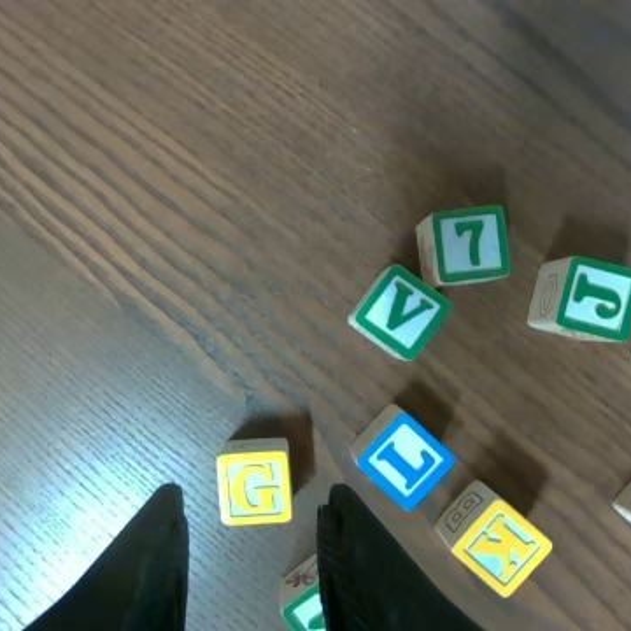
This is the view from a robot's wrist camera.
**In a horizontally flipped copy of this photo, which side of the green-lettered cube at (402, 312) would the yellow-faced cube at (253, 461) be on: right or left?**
Right.

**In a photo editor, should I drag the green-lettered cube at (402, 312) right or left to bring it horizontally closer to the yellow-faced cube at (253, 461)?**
Left.

